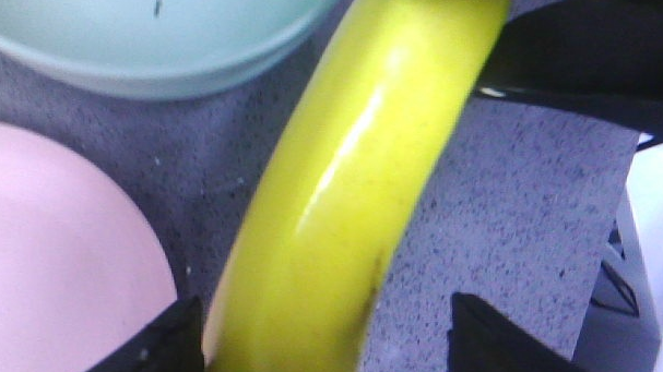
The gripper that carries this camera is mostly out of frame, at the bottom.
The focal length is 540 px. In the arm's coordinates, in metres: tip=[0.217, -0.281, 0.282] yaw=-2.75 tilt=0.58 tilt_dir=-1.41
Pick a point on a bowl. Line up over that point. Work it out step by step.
Bowl: at (152, 33)
Spot straight below the gripper: (324, 359)
Offset right in the image ≈ -0.067 m
Offset up in the image ≈ 0.148 m
Image right, in the arm's axes = (cos(yaw), sin(yaw)) = (cos(-2.75), sin(-2.75)) = (-0.924, -0.382)
Image up, in the arm's axes = (-sin(yaw), cos(yaw)) = (0.382, -0.924)
Move = offset right · image right + offset up · image up = -0.067 · (-0.924, -0.382) + 0.148 · (0.382, -0.924) = (0.118, -0.111) m
Target = tip + move = (0.217, -0.281) + (0.118, -0.111) = (0.335, -0.392) m
Length of the move = √(0.118² + (-0.111)²) = 0.162 m
Lined up to begin with (within 0.02 m)? 0.162 ≥ 0.02, so no
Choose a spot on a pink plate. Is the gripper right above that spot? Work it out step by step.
Pink plate: at (74, 275)
Spot straight below the gripper: (324, 359)
Offset right in the image ≈ -0.090 m
Offset up in the image ≈ 0.025 m
Image right, in the arm's axes = (cos(yaw), sin(yaw)) = (cos(-2.75), sin(-2.75)) = (-0.924, -0.382)
Image up, in the arm's axes = (-sin(yaw), cos(yaw)) = (0.382, -0.924)
Move = offset right · image right + offset up · image up = -0.090 · (-0.924, -0.382) + 0.025 · (0.382, -0.924) = (0.093, 0.011) m
Target = tip + move = (0.217, -0.281) + (0.093, 0.011) = (0.310, -0.270) m
Length of the move = √(0.093² + 0.011²) = 0.094 m
Lined up (within 0.02 m)? 0.094 ≥ 0.02, so no
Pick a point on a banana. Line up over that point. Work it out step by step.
Banana: at (370, 126)
Spot straight below the gripper: (324, 359)
Offset right in the image ≈ 0.006 m
Offset up in the image ≈ 0.049 m
Image right, in the arm's axes = (cos(yaw), sin(yaw)) = (cos(-2.75), sin(-2.75)) = (-0.924, -0.382)
Image up, in the arm's axes = (-sin(yaw), cos(yaw)) = (0.382, -0.924)
Move = offset right · image right + offset up · image up = 0.006 · (-0.924, -0.382) + 0.049 · (0.382, -0.924) = (0.013, -0.048) m
Target = tip + move = (0.217, -0.281) + (0.013, -0.048) = (0.230, -0.329) m
Length of the move = √(0.013² + (-0.048)²) = 0.050 m
Lined up to begin with (within 0.02 m)? 0.050 ≥ 0.02, so no
